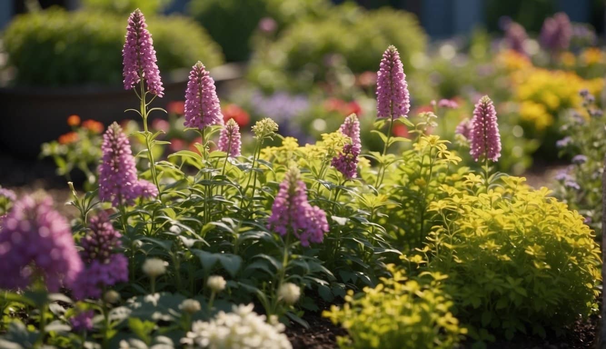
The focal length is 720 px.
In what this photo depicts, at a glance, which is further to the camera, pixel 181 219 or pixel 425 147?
pixel 425 147

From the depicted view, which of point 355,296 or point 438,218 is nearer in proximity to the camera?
point 355,296

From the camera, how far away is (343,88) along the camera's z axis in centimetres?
837

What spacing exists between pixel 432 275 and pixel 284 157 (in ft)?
3.82

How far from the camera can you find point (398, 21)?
402 inches

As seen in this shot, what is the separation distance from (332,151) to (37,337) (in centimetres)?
148

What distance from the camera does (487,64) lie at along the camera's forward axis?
10.3 meters

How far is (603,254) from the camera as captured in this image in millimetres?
3062

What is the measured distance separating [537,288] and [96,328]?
1.82 meters

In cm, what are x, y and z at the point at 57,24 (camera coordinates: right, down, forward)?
(-273, -166, 800)

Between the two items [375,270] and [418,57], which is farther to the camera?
[418,57]

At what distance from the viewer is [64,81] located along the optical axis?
7.84m

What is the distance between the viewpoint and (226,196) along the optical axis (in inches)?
137

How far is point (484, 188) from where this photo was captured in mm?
3799

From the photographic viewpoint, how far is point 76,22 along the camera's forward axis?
813cm

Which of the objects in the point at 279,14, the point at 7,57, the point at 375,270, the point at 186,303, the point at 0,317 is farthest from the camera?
the point at 279,14

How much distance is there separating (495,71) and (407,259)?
7.24 meters

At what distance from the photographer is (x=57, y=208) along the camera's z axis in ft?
19.4

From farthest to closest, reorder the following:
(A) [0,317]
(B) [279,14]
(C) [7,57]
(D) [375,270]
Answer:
(B) [279,14]
(C) [7,57]
(D) [375,270]
(A) [0,317]

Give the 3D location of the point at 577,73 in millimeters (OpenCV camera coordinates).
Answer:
(3820, -1408, 10039)

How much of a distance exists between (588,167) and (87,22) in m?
5.68

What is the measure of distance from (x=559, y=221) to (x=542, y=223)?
9cm

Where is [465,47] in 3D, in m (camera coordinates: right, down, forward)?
(3.00, -2.33, 13.29)
